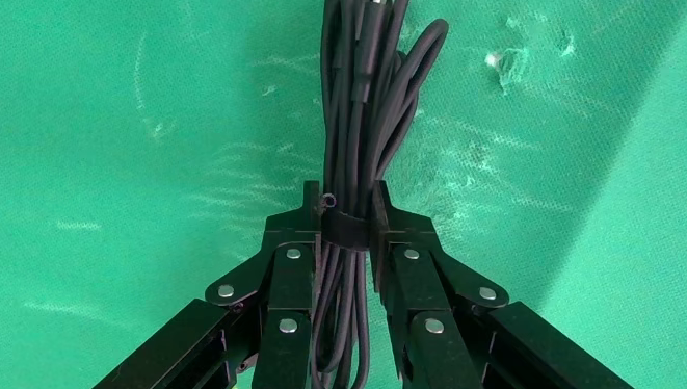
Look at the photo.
In this picture, how far from the camera is the point at (216, 207)? Answer: 0.190 meters
For this image, determine the depth of the point at (493, 204). Answer: 0.191 meters
Please tell me the depth of the point at (121, 56) as seen from the camera. Answer: 0.175 meters
Based on this photo, what's the distance between the point at (548, 360) and the point at (341, 212)? Answer: 0.084 meters
